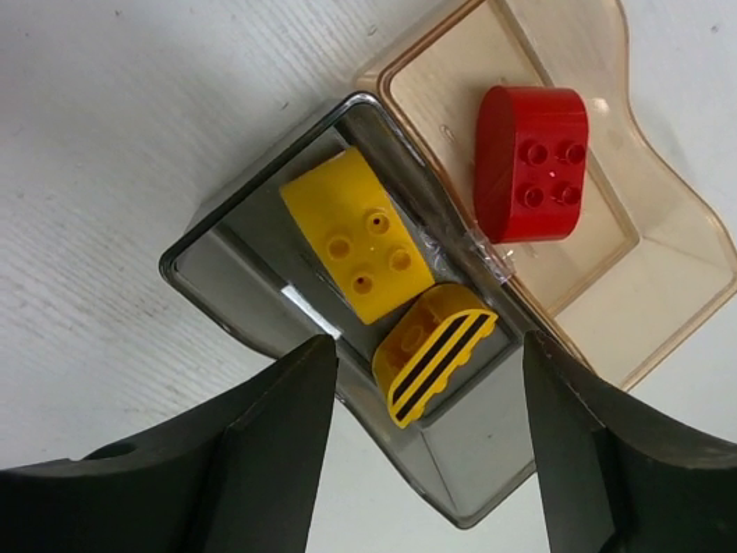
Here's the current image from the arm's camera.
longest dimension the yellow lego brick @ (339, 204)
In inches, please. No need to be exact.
2
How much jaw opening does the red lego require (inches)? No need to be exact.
2
